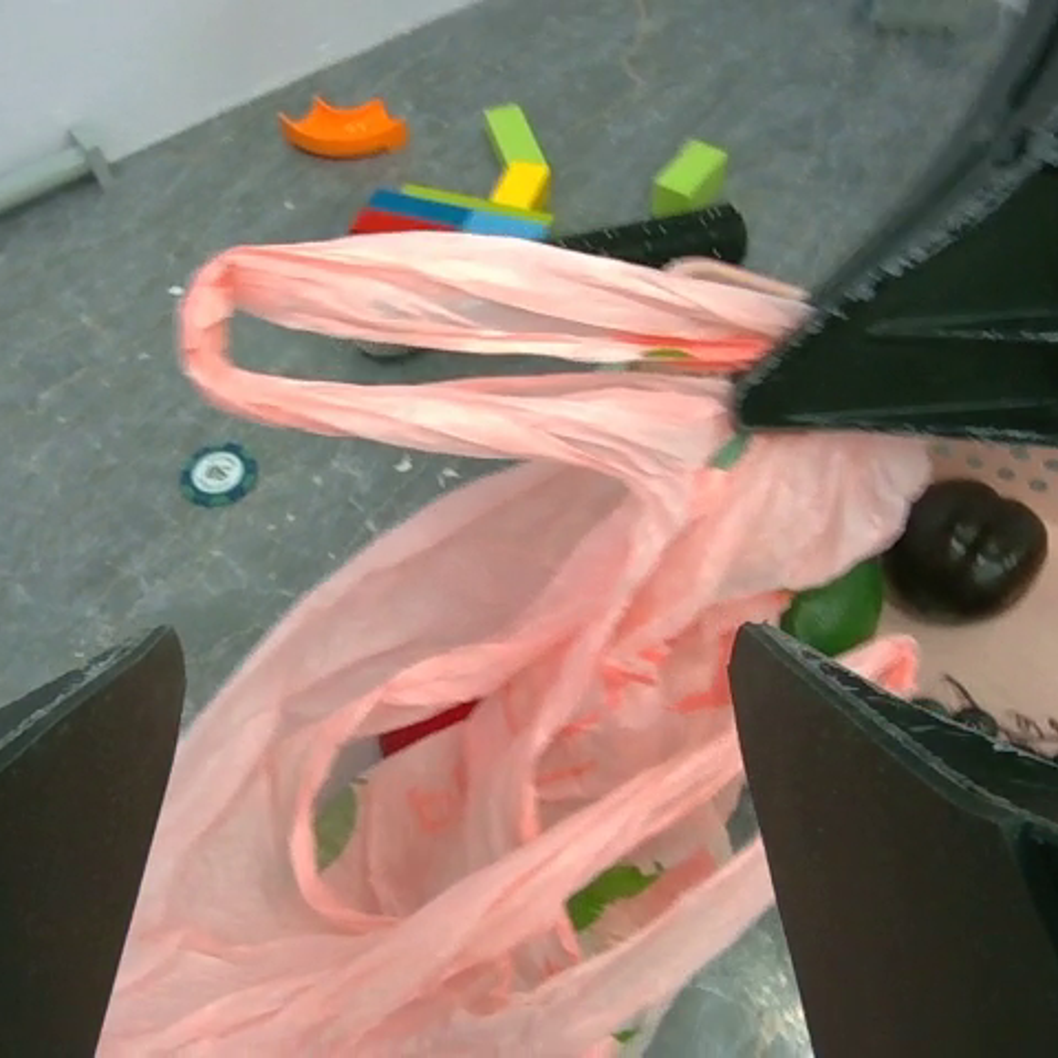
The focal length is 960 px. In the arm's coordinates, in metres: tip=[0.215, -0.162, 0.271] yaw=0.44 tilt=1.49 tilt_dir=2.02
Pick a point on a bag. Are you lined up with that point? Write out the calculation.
Bag: pixel (527, 893)
Where the gripper would land if lowered straight down: (491, 852)
Offset right in the image ≈ 0.009 m
Offset up in the image ≈ -0.011 m
Image right, in the arm's axes = (cos(yaw), sin(yaw)) = (cos(0.44), sin(0.44)) = (0.905, 0.426)
Image up, in the arm's axes = (-sin(yaw), cos(yaw)) = (-0.426, 0.905)
Move = offset right × image right + offset up × image up = 0.009 × (0.905, 0.426) + (-0.011) × (-0.426, 0.905) = (0.013, -0.006) m
Target = tip + move = (0.215, -0.162) + (0.013, -0.006) = (0.228, -0.168) m
Distance to move = √(0.013² + (-0.006)²) = 0.014 m
Lined up (within 0.02 m)? 0.014 < 0.02, so yes
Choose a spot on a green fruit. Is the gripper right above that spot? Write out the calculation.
Green fruit: pixel (834, 616)
Where the gripper would land if lowered straight down: (491, 852)
Offset right in the image ≈ 0.131 m
Offset up in the image ≈ 0.116 m
Image right, in the arm's axes = (cos(yaw), sin(yaw)) = (cos(0.44), sin(0.44)) = (0.905, 0.426)
Image up, in the arm's axes = (-sin(yaw), cos(yaw)) = (-0.426, 0.905)
Move = offset right × image right + offset up × image up = 0.131 × (0.905, 0.426) + 0.116 × (-0.426, 0.905) = (0.069, 0.161) m
Target = tip + move = (0.215, -0.162) + (0.069, 0.161) = (0.284, -0.001) m
Distance to move = √(0.069² + 0.161²) = 0.175 m
Lined up (within 0.02 m)? 0.175 ≥ 0.02, so no
